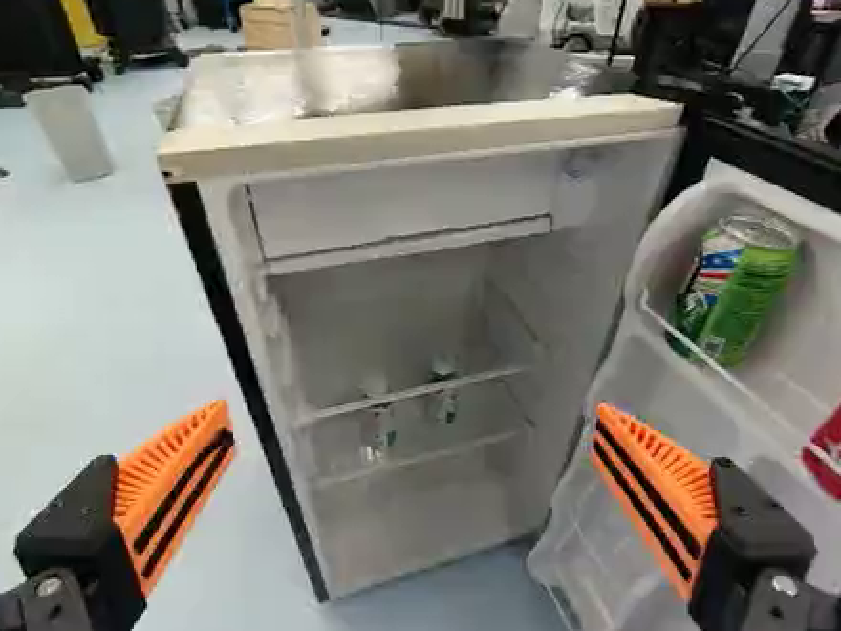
Prompt: What is the length of the green can at its widest or tallest, whichever is longer?
Response: 10.8 centimetres

Prompt: How far away from the viewer does the green can sit?
Response: 33.2 centimetres

